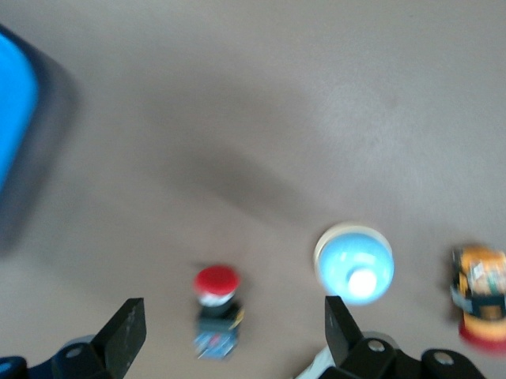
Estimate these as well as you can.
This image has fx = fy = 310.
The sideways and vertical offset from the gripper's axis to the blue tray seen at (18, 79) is six inches left and five inches up.
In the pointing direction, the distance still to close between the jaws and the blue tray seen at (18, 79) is three inches.
